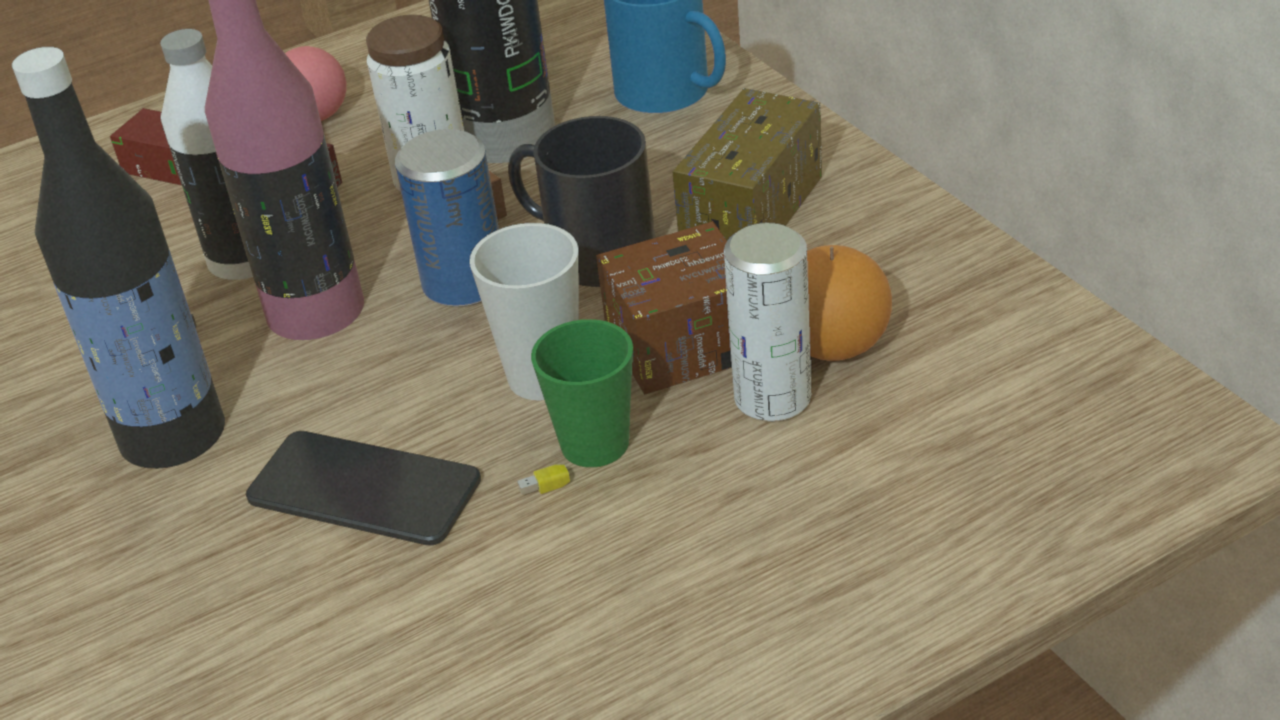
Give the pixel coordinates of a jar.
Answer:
(411, 81)

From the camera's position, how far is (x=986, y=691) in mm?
1816

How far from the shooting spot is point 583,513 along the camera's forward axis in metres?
1.099

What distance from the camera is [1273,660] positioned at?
1.511 metres

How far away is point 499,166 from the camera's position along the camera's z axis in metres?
1.425

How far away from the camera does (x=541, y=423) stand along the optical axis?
117.1 centimetres

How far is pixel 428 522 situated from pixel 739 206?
347mm

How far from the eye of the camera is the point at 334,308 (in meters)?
1.257

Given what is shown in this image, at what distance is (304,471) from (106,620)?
0.528 feet

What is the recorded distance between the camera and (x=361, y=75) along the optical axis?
5.131ft

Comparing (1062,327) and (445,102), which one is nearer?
(1062,327)

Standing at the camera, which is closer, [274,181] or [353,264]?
[274,181]

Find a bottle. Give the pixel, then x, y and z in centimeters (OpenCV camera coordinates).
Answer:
(117,282), at (-33.1, -4.9, 106.9)

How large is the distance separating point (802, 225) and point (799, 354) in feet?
0.755

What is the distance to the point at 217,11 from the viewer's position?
1117 mm

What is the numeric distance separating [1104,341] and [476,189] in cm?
45.9

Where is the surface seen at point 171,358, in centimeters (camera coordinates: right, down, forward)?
(-31.2, -0.1, 112.2)

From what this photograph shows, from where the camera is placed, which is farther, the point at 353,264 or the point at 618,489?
the point at 353,264

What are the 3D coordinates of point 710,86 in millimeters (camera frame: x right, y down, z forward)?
(60, -234, 1446)
